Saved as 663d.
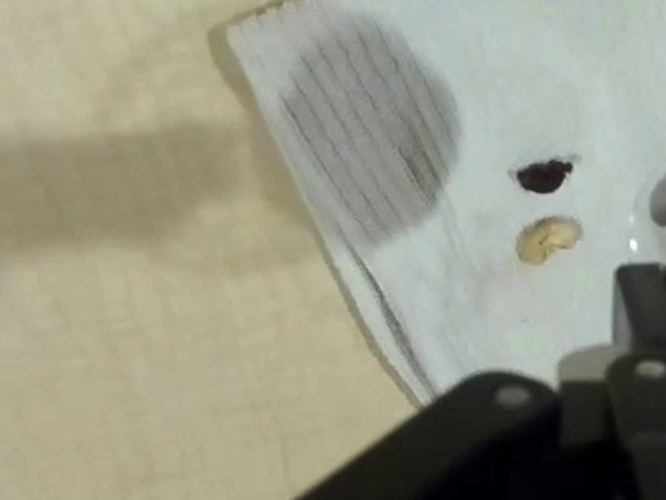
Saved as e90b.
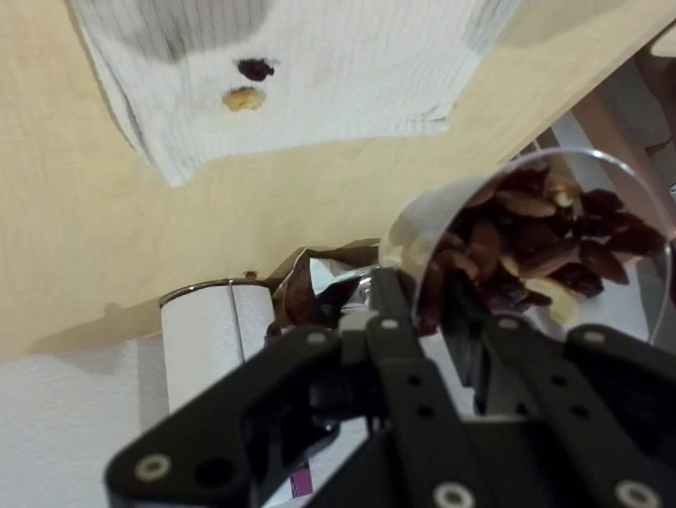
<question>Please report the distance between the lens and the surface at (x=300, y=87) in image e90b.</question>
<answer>roughly 31.1 cm</answer>
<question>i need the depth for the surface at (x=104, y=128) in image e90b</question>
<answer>roughly 32.6 cm</answer>
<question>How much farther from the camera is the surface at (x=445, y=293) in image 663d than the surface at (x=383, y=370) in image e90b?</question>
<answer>26.1 cm</answer>
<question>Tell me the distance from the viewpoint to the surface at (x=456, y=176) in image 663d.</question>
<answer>roughly 34.0 cm</answer>
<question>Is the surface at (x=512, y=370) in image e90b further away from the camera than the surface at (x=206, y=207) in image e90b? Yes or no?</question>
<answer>no</answer>
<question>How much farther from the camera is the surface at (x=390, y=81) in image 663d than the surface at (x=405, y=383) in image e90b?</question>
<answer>22.5 cm</answer>
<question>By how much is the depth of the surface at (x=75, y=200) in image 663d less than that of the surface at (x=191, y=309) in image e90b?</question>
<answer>34.9 cm</answer>
